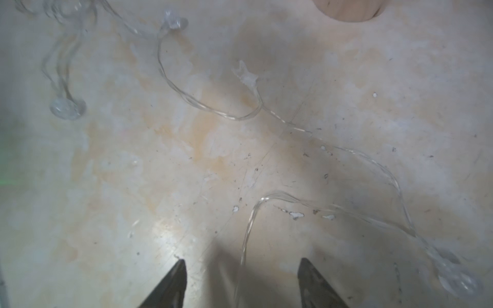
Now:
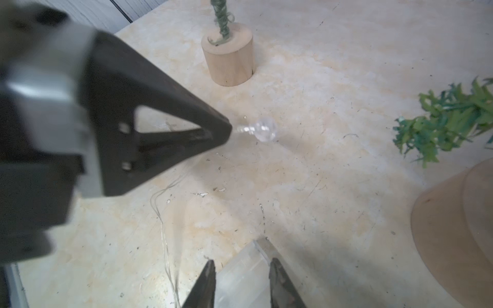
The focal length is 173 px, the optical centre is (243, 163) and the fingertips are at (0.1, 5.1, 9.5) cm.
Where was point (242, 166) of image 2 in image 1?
[365, 185]
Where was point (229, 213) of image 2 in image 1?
[338, 262]
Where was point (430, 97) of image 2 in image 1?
out of view
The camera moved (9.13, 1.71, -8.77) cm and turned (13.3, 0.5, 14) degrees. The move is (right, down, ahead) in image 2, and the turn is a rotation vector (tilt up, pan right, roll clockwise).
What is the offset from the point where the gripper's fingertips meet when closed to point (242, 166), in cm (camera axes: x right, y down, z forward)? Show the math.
Match in image 1: (365, 185)
Lens distortion: small
With the camera's turn undone = (365, 185) rotated by (-13.3, -0.5, -14) degrees = (374, 195)
Disparity in x = 374 − 242 = 132 px
Pixels from centre = 374 − 243 = 131 px
Depth = (focal length × move right − pixels from centre × move ahead) ÷ disparity = (173 × 9.13 − 131 × (-8.77)) ÷ 132 = (1579.49 − (-1148.87)) ÷ 132 = 2728.36 ÷ 132 = 20.7 cm
Right of the camera = (x − centre x) × depth ÷ focal length = (242 − 243) × 20.7 ÷ 173 = -0.1 cm
Down from the camera = (y − centre y) × depth ÷ focal length = (166 − 163) × 20.7 ÷ 173 = 0.4 cm
From the fingertips = (right, down, depth) − fingertips = (-0.1, 0.4, 20.7) − (0.1, 5.1, 9.5) = (-0.2, -4.7, 11.2) cm
Would closing now pinch that exact spot? no
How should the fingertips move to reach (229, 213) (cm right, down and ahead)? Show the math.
Match in image 1: (338, 262)
Lens distortion: small
With the camera's turn undone = (338, 262) rotated by (-13.3, -0.5, -14) degrees = (381, 291)
Disparity in x = 381 − 229 = 152 px
Pixels from centre = 381 − 243 = 138 px
Depth = (focal length × move right − pixels from centre × move ahead) ÷ disparity = (173 × 9.13 − 138 × (-8.77)) ÷ 152 = (1579.49 − (-1210.26)) ÷ 152 = 2789.75 ÷ 152 = 18.4 cm
Right of the camera ≈ -1.5 cm
Down from the camera ≈ 4.9 cm
From the fingertips = (right, down, depth) − fingertips = (-1.5, 4.9, 18.4) − (0.1, 5.1, 9.5) = (-1.6, -0.2, 8.9) cm
Would closing now pinch that exact spot? no
